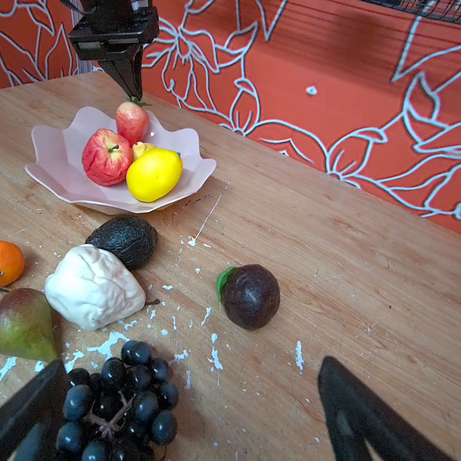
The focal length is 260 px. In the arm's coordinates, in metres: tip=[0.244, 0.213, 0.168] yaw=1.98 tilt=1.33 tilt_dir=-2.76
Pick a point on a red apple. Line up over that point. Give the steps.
Red apple: at (108, 152)
Spot straight below the gripper: (170, 449)
Offset right in the image ≈ -0.114 m
Offset up in the image ≈ 0.293 m
Image right, in the arm's axes = (cos(yaw), sin(yaw)) = (cos(1.98), sin(1.98)) = (-0.398, 0.917)
Image up, in the arm's axes = (-sin(yaw), cos(yaw)) = (-0.917, -0.398)
Move = offset right × image right + offset up × image up = -0.114 × (-0.398, 0.917) + 0.293 × (-0.917, -0.398) = (-0.223, -0.221) m
Goal = tip + move = (0.244, 0.213) + (-0.223, -0.221) = (0.021, -0.008) m
Length of the move = √((-0.223)² + (-0.221)²) = 0.314 m
Lined up to begin with (within 0.02 m)? 0.314 ≥ 0.02, so no
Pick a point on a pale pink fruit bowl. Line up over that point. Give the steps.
Pale pink fruit bowl: at (57, 170)
Spot straight below the gripper: (170, 449)
Offset right in the image ≈ -0.181 m
Offset up in the image ≈ 0.277 m
Image right, in the arm's axes = (cos(yaw), sin(yaw)) = (cos(1.98), sin(1.98)) = (-0.398, 0.917)
Image up, in the arm's axes = (-sin(yaw), cos(yaw)) = (-0.917, -0.398)
Move = offset right × image right + offset up × image up = -0.181 × (-0.398, 0.917) + 0.277 × (-0.917, -0.398) = (-0.182, -0.276) m
Goal = tip + move = (0.244, 0.213) + (-0.182, -0.276) = (0.062, -0.063) m
Length of the move = √((-0.182)² + (-0.276)²) = 0.331 m
Lined up to begin with (within 0.02 m)? 0.331 ≥ 0.02, so no
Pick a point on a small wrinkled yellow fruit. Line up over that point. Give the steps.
Small wrinkled yellow fruit: at (141, 148)
Spot straight below the gripper: (170, 449)
Offset right in the image ≈ -0.073 m
Offset up in the image ≈ 0.328 m
Image right, in the arm's axes = (cos(yaw), sin(yaw)) = (cos(1.98), sin(1.98)) = (-0.398, 0.917)
Image up, in the arm's axes = (-sin(yaw), cos(yaw)) = (-0.917, -0.398)
Move = offset right × image right + offset up × image up = -0.073 × (-0.398, 0.917) + 0.328 × (-0.917, -0.398) = (-0.272, -0.197) m
Goal = tip + move = (0.244, 0.213) + (-0.272, -0.197) = (-0.028, 0.016) m
Length of the move = √((-0.272)² + (-0.197)²) = 0.336 m
Lined up to begin with (within 0.02 m)? 0.336 ≥ 0.02, so no
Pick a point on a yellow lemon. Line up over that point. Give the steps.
Yellow lemon: at (154, 171)
Spot straight below the gripper: (170, 449)
Offset right in the image ≈ -0.046 m
Offset up in the image ≈ 0.268 m
Image right, in the arm's axes = (cos(yaw), sin(yaw)) = (cos(1.98), sin(1.98)) = (-0.398, 0.917)
Image up, in the arm's axes = (-sin(yaw), cos(yaw)) = (-0.917, -0.398)
Move = offset right × image right + offset up × image up = -0.046 × (-0.398, 0.917) + 0.268 × (-0.917, -0.398) = (-0.227, -0.149) m
Goal = tip + move = (0.244, 0.213) + (-0.227, -0.149) = (0.017, 0.064) m
Length of the move = √((-0.227)² + (-0.149)²) = 0.272 m
Lined up to begin with (within 0.02 m)? 0.272 ≥ 0.02, so no
